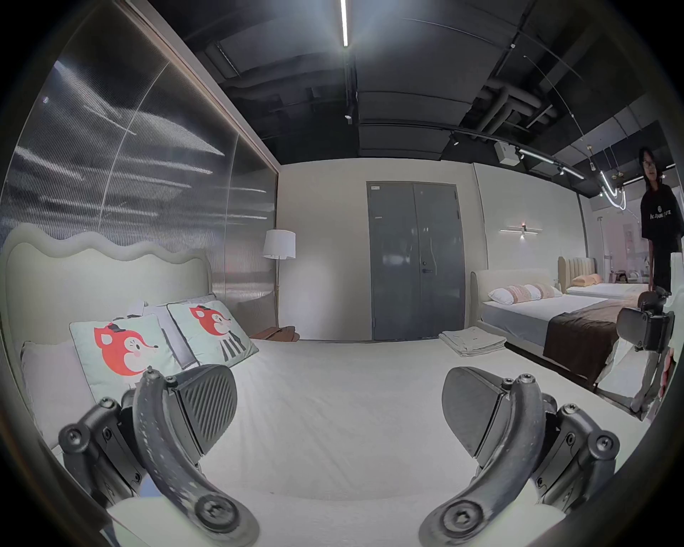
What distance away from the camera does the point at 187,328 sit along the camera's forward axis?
0.74m

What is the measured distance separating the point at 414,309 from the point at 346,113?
2.59m

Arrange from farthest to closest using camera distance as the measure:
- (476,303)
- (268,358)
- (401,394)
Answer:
(476,303) → (268,358) → (401,394)

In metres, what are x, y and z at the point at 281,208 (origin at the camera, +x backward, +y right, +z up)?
(-2.901, -0.936, 0.989)

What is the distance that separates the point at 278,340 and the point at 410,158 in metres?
3.11

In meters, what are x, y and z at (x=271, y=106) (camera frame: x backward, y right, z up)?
(-2.454, -1.175, 2.747)

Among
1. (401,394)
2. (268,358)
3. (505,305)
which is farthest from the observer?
(505,305)

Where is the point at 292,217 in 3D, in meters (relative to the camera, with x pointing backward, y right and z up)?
(-2.883, -0.749, 0.827)

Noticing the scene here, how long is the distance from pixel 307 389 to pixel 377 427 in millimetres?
326

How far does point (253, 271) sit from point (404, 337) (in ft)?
7.32

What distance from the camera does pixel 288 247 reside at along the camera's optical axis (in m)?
2.13

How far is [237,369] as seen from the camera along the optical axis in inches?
32.11

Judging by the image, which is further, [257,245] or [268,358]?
[257,245]

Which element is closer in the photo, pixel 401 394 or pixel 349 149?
pixel 401 394

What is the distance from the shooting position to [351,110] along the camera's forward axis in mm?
1611

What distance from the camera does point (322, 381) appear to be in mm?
756

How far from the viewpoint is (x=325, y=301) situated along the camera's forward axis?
282.2 centimetres

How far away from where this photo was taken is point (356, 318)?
279.7 cm

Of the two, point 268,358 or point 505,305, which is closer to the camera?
point 268,358

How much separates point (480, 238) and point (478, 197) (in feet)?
2.33

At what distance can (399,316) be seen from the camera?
276.2cm

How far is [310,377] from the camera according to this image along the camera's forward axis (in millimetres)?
788

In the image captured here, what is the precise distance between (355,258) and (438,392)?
7.580 ft
